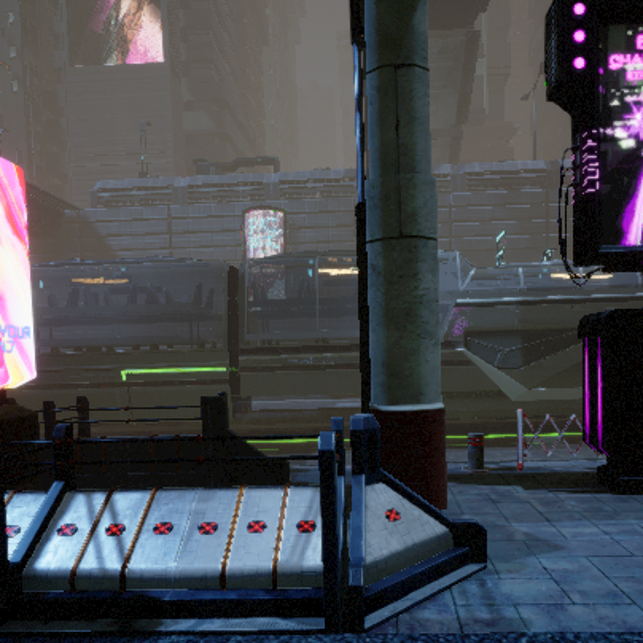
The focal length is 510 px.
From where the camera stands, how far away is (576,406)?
14824mm

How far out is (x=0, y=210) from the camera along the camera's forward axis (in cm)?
3028

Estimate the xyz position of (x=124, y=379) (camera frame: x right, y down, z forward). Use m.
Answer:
(-5.97, 1.88, 16.00)

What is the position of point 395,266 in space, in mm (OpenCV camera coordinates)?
(786, -540, 5342)

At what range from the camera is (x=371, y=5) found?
569cm

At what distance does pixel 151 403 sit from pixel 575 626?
48.2 feet

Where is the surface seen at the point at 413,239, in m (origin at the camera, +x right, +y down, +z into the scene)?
(0.96, -0.82, 5.34)

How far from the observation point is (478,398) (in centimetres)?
1510

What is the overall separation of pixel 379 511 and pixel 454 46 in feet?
113

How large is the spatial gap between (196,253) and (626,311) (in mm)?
30869

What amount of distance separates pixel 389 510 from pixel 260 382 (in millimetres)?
11928

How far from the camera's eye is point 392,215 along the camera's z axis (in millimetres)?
5384

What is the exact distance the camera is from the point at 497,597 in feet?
11.2

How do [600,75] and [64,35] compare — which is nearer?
[600,75]

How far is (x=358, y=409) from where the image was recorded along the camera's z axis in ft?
59.0

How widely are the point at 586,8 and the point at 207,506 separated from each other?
700 centimetres

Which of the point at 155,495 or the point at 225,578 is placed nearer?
the point at 225,578

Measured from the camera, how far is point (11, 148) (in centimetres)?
4998

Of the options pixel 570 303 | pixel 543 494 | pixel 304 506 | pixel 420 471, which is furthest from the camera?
pixel 570 303

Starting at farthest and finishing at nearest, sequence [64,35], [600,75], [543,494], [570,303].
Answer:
[64,35]
[570,303]
[600,75]
[543,494]

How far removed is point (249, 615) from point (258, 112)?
75323 millimetres

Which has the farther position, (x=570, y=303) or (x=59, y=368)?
(x=59, y=368)

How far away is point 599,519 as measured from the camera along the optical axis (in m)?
4.94
